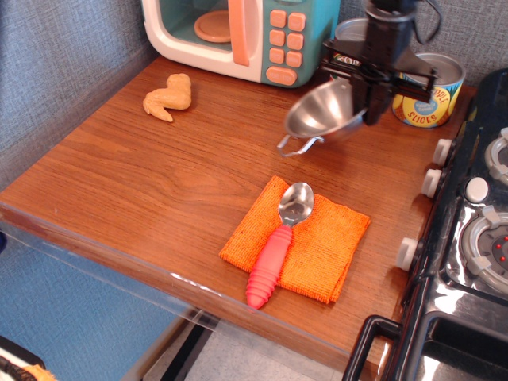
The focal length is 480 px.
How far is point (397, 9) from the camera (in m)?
0.374
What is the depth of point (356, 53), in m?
0.425
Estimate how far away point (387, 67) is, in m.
0.411
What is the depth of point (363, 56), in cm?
41.7
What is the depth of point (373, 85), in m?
0.437
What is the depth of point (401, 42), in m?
0.405
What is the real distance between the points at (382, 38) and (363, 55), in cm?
2.4
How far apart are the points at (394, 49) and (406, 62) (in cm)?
2.4
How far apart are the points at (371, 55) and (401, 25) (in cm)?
3.7
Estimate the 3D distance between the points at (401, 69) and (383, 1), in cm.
5.9
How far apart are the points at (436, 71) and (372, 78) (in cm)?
5.4
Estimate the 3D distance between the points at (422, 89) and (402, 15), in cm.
7.1
